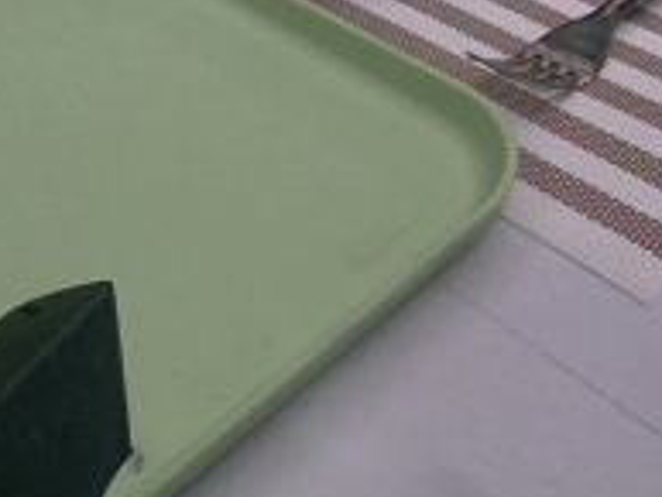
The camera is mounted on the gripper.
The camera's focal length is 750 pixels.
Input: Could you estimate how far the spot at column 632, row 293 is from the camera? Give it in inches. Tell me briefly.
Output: About 6.9 inches from the camera.
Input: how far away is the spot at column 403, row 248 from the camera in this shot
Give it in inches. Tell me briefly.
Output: Close to 7.4 inches.
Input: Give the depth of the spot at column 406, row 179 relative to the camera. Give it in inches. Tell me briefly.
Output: Estimated at 8.0 inches.
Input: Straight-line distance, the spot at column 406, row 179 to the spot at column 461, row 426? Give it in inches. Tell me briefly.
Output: It's about 2.9 inches.
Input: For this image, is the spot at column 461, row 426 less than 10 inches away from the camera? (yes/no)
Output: yes
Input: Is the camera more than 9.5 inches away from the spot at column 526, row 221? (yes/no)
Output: no
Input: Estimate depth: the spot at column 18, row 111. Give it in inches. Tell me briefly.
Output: About 9.0 inches from the camera.
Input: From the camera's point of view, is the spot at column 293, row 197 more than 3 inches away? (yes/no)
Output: yes
